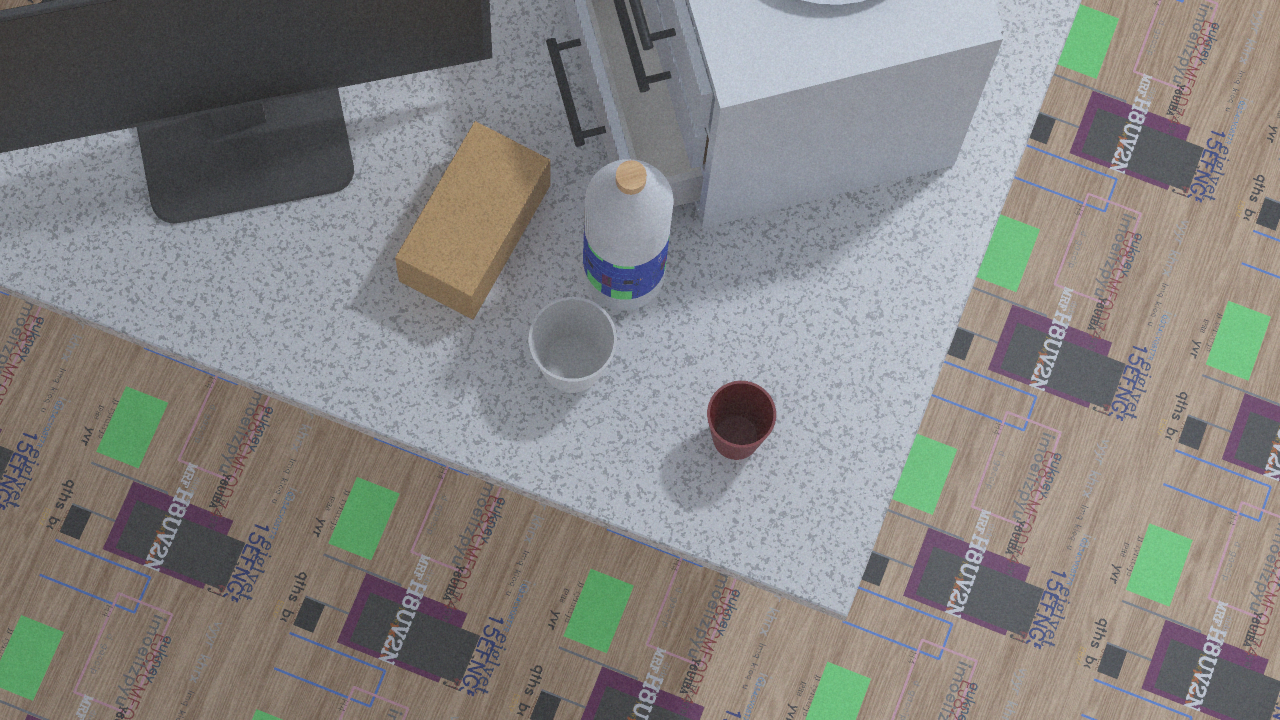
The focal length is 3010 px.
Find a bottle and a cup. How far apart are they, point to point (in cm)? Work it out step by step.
Bottle: at (626, 233), depth ≈ 296.8 cm
Cup: at (572, 342), depth ≈ 318.6 cm
Difference in the image plane ≈ 12.1 cm
Depth difference = 318.6 - 296.8 = 21.8 cm
Distance = sqrt(difference in the image plane^2 + depth difference^2) = sqrt(12.1^2 + 21.8^2) = 24.9 cm
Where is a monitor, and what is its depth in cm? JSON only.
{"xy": [220, 85], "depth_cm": 308.2}
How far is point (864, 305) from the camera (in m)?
3.211
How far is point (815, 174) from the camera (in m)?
3.155
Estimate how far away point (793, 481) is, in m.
3.156
